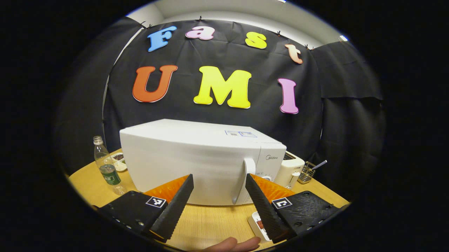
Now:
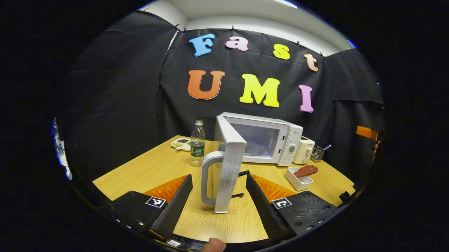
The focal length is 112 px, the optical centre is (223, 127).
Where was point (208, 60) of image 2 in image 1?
[162, 54]
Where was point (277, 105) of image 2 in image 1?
[247, 105]
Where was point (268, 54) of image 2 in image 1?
[238, 42]
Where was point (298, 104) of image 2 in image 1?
[278, 103]
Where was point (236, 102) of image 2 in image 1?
[190, 104]
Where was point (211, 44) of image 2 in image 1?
[169, 36]
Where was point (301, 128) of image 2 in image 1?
[283, 147]
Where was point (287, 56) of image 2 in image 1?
[263, 45]
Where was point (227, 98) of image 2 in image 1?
[179, 100]
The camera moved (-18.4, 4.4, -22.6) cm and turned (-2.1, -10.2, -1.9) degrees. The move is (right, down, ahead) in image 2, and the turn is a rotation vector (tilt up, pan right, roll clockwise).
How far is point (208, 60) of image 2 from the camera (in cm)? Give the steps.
Same point in image 1: (162, 54)
Lens distortion: too large to triangulate
Depth by eye ≈ 80.4 cm
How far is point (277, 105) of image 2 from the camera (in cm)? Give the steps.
Same point in image 1: (247, 105)
Lens distortion: too large to triangulate
Depth by eye ≈ 84.3 cm
